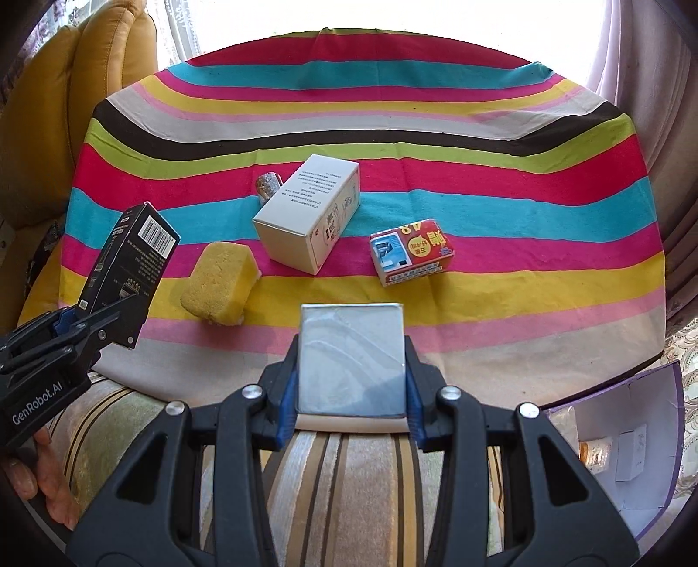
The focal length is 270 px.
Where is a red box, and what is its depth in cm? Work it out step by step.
Location: (410, 251)
Opposite edges: (404, 224), (418, 276)
Apparent size = √((418 - 404)² + (276 - 224)²) = 54 px
Real size ≈ 4.3 cm
Distance from the camera = focal length · real size / apparent size = 270 · 4.3 / 54 = 21.5 cm
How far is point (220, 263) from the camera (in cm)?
19.7
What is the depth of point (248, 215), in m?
0.267
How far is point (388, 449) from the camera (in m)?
0.136
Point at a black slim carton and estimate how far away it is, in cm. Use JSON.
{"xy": [139, 247], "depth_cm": 12.2}
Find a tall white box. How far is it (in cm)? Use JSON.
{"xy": [301, 223], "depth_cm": 18.8}
